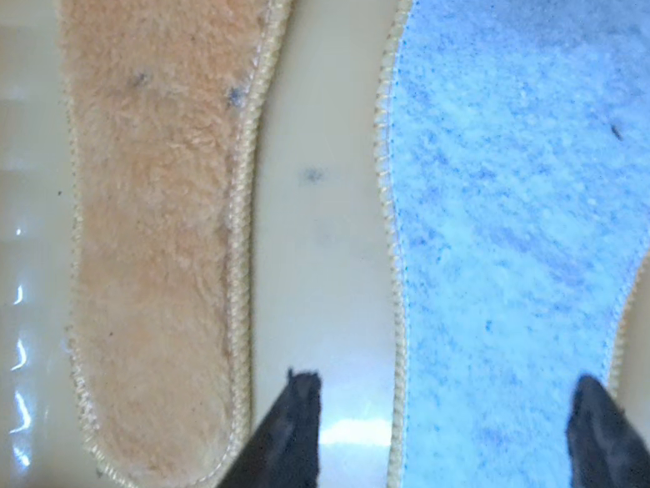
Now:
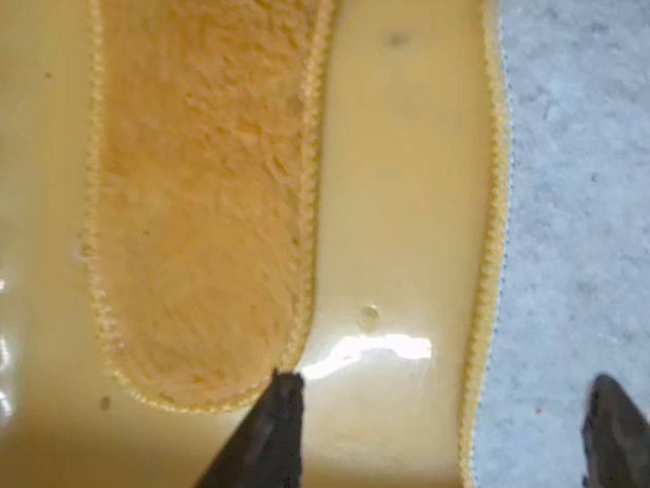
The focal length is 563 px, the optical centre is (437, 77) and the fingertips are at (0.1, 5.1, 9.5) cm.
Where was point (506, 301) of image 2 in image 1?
[412, 439]
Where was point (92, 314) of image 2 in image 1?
[76, 397]
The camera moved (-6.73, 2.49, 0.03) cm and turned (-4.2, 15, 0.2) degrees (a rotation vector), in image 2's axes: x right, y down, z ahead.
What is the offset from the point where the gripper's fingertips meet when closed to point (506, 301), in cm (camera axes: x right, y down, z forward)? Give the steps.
Match in image 1: (412, 439)
Lens distortion: small
Without the rotation = (412, 439) rotated by (4.2, -15, -0.2) degrees = (265, 398)
Disparity in x = 265 - 506 = -241 px
Pixels from centre = 265 - 437 = -172 px
Depth = (focal length * move right - pixels from centre * move ahead) / disparity = (563 * (-6.73) - (-172) * 0.03) / (-241) = (-3788.99 - (-5.16)) / (-241) = -3783.83 / (-241) = 15.7 cm
Right of the camera: about 1.9 cm
Down from the camera: about 5.8 cm
Offset = (right, down, depth) - fingertips = (1.9, 5.8, 15.7) - (0.1, 5.1, 9.5) = (1.8, 0.7, 6.2) cm
Between the fingers? no
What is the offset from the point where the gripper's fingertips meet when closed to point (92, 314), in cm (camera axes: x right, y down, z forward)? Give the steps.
Match in image 1: (76, 397)
Lens distortion: small
Without the rotation = (76, 397) rotated by (4.2, -15, -0.2) degrees = (-155, 415)
Disparity in x = -155 - 92 = -247 px
Pixels from centre = -155 - 437 = -592 px
Depth = (focal length * move right - pixels from centre * move ahead) / disparity = (563 * (-6.73) - (-592) * 0.03) / (-247) = (-3788.99 - (-17.76)) / (-247) = -3771.23 / (-247) = 15.3 cm
Right of the camera: about -9.4 cm
Down from the camera: about 6.0 cm
Offset = (right, down, depth) - fingertips = (-9.4, 6.0, 15.3) - (0.1, 5.1, 9.5) = (-9.5, 0.9, 5.8) cm
Between the fingers? no
